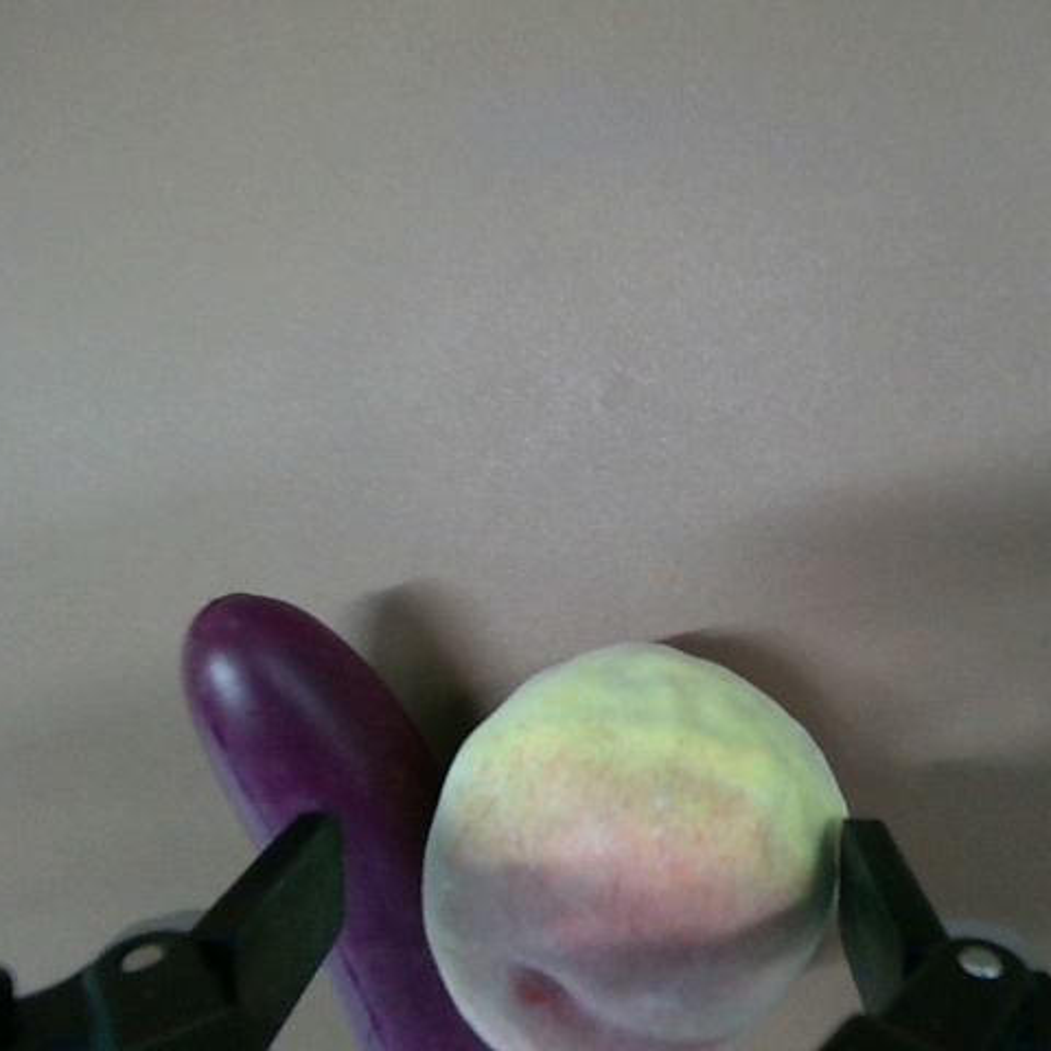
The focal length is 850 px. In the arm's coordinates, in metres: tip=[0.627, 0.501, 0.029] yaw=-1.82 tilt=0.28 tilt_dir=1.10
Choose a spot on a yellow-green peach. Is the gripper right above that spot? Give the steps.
Yellow-green peach: pixel (638, 841)
Going straight down, the gripper lands at: (598, 837)
Gap right in the picture ≈ 0.017 m
Gap up in the picture ≈ 0.015 m
Picture right, in the arm's axes = (cos(yaw), sin(yaw)) = (cos(-1.82), sin(-1.82)) = (-0.247, -0.969)
Picture up, in the arm's axes = (-sin(yaw), cos(yaw)) = (0.969, -0.247)
Move = gap right × picture right + gap up × picture up = 0.017 × (-0.247, -0.969) + 0.015 × (0.969, -0.247) = (0.010, -0.020) m
Goal = tip + move = (0.627, 0.501) + (0.010, -0.020) = (0.637, 0.481) m
Length of the move = √(0.010² + (-0.020)²) = 0.022 m
Lined up (within 0.02 m)? 0.022 ≥ 0.02, so no
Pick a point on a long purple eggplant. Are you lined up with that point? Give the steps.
Long purple eggplant: pixel (296, 723)
Going straight down, the gripper lands at: (598, 837)
Gap right in the picture ≈ -0.056 m
Gap up in the picture ≈ 0.024 m
Picture right, in the arm's axes = (cos(yaw), sin(yaw)) = (cos(-1.82), sin(-1.82)) = (-0.247, -0.969)
Picture up, in the arm's axes = (-sin(yaw), cos(yaw)) = (0.969, -0.247)
Move = gap right × picture right + gap up × picture up = -0.056 × (-0.247, -0.969) + 0.024 × (0.969, -0.247) = (0.037, 0.048) m
Goal = tip + move = (0.627, 0.501) + (0.037, 0.048) = (0.664, 0.549) m
Length of the move = √(0.037² + 0.048²) = 0.061 m
Lined up (within 0.02 m)? 0.061 ≥ 0.02, so no
